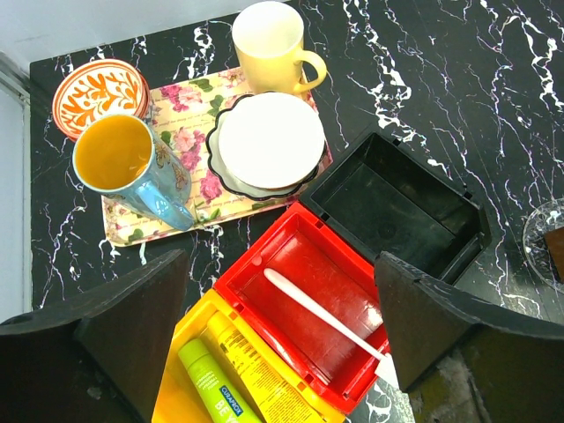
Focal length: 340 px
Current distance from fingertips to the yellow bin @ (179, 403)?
Distance is 27.8 cm.
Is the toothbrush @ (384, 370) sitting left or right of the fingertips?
I'm going with right.
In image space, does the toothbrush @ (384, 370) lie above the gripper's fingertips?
No.
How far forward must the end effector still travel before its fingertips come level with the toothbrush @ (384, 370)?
1.7 cm forward.
